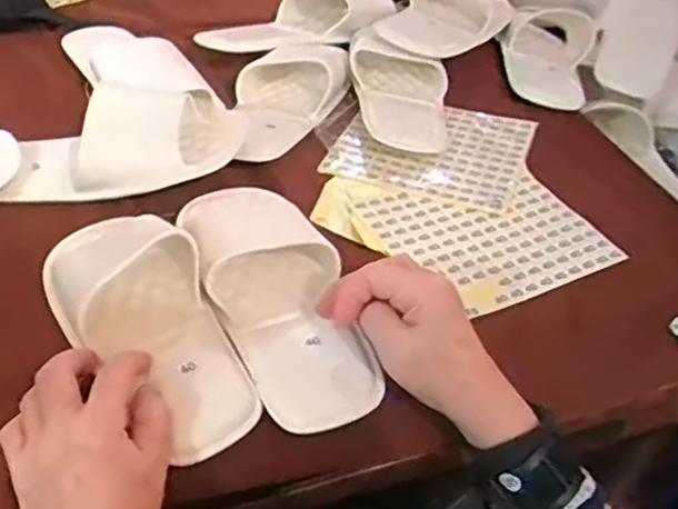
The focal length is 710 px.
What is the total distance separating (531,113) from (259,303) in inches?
14.40

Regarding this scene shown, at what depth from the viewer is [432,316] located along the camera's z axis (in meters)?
0.427

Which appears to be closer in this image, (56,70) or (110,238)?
(110,238)

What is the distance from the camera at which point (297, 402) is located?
0.440m

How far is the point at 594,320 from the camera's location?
1.743ft

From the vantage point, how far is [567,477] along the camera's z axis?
1.382 ft

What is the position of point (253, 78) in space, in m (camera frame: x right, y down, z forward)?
(-0.087, -0.180, 0.723)

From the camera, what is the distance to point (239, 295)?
1.694 ft

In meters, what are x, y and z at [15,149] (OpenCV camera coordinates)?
(-0.283, -0.092, 0.616)

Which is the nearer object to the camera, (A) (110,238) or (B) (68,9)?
(A) (110,238)

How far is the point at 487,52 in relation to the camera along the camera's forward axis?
832 millimetres

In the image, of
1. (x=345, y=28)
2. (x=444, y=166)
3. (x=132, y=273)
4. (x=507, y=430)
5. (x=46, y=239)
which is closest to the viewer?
(x=507, y=430)

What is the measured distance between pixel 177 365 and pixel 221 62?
40.8 cm

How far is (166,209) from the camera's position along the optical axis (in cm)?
59.9

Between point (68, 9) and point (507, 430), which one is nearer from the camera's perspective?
point (507, 430)

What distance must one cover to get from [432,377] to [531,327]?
150mm

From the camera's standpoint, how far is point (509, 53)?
79.9cm

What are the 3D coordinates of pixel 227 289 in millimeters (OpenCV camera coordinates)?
(-82, 26, 518)

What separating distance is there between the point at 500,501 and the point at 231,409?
0.172 metres

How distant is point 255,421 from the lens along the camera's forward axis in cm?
43.0

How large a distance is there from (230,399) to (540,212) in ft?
1.018

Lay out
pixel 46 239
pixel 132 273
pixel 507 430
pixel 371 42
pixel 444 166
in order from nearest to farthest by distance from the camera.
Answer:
1. pixel 507 430
2. pixel 132 273
3. pixel 46 239
4. pixel 444 166
5. pixel 371 42

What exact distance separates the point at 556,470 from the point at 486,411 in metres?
0.053
